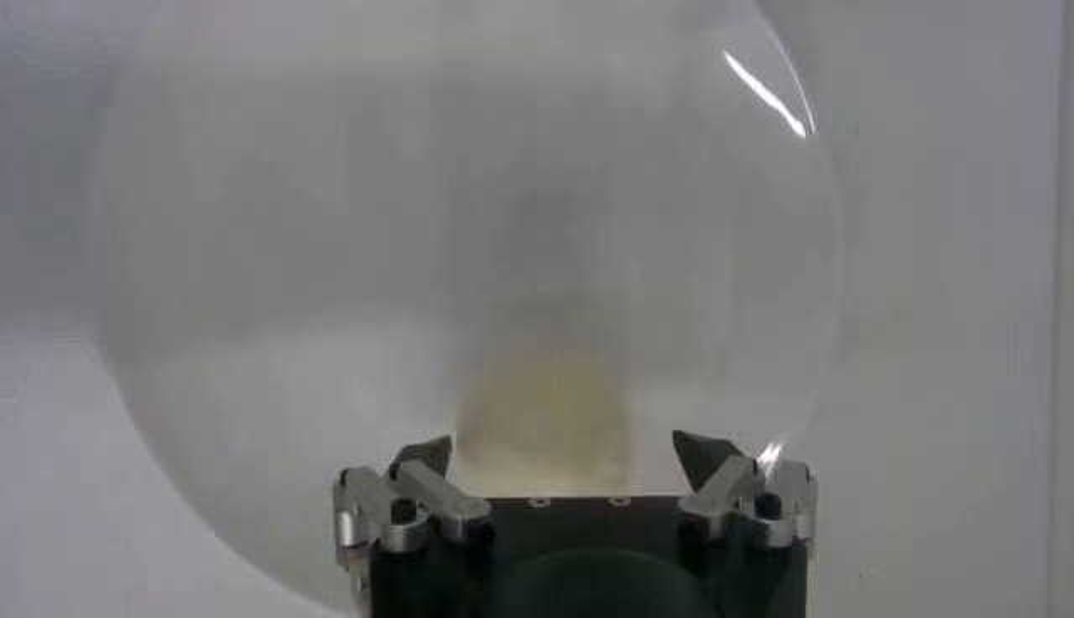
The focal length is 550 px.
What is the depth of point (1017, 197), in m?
0.327
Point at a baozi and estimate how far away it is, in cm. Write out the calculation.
Location: (541, 412)
Edges: (458, 424), (628, 424)
Size in the image = 628 - 458 = 170 px
Physical size ≈ 8.2 cm
Distance = focal length × physical size / size in the image = 550 × 8.2 / 170 = 26.5 cm
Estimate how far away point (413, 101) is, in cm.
23.2
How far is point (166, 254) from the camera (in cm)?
21.0
